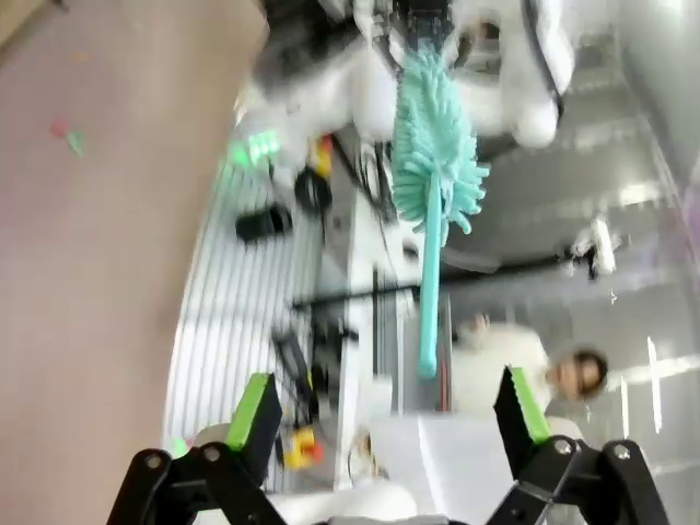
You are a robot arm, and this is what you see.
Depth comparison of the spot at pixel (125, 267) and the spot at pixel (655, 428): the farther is the spot at pixel (655, 428).
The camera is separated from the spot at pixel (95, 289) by 0.4 metres.
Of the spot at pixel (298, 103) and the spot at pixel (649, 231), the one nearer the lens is the spot at pixel (298, 103).
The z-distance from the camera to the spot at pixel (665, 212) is 2.2 metres.
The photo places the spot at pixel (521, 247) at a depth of 2.8 metres.
